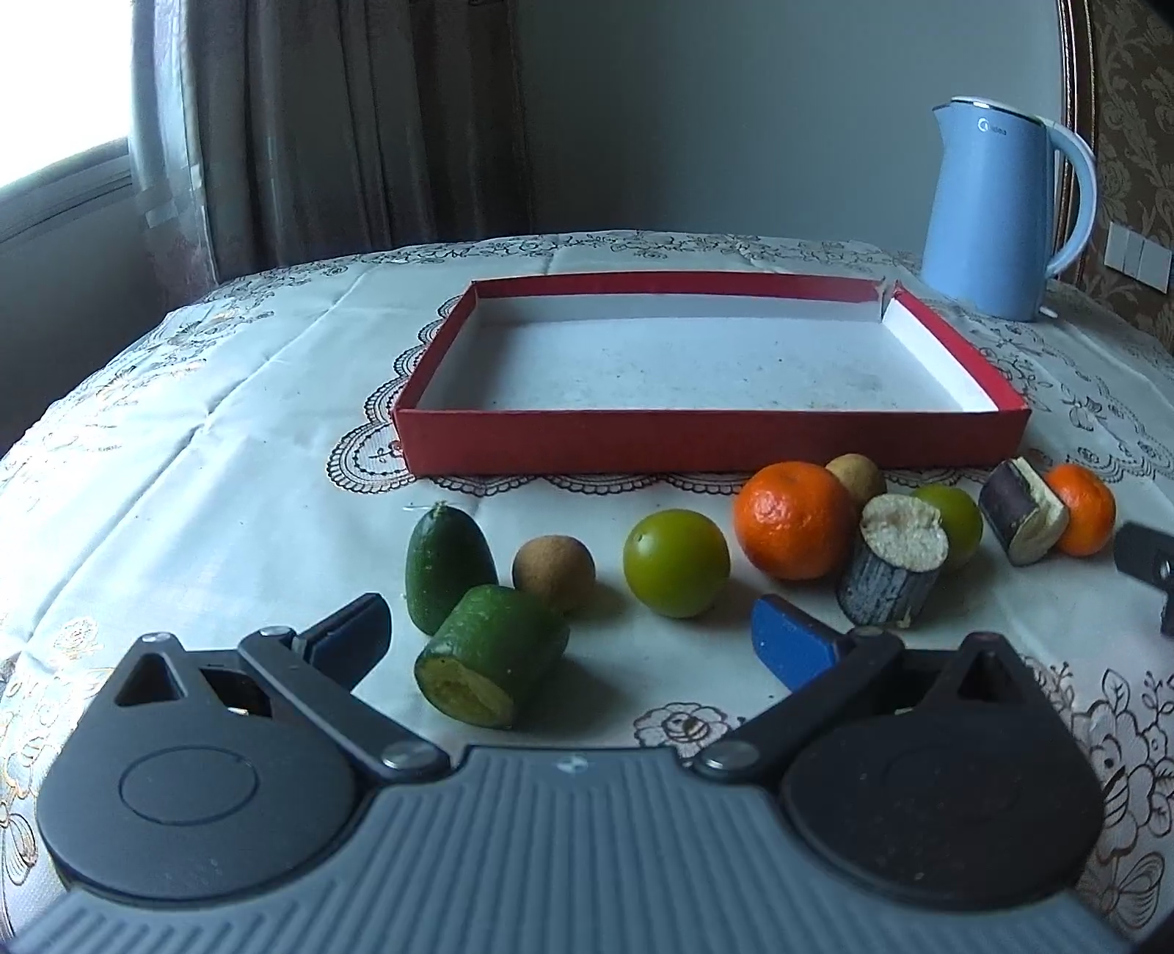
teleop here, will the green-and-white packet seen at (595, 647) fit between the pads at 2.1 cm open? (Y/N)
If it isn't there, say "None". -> None
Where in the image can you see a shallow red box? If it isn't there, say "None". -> (705, 439)
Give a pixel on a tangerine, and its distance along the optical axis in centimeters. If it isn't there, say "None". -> (797, 518), 16.4 cm
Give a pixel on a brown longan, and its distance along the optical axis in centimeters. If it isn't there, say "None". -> (552, 574), 16.7 cm
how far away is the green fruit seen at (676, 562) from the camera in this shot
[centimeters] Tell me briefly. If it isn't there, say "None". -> 15.8 cm from the camera.
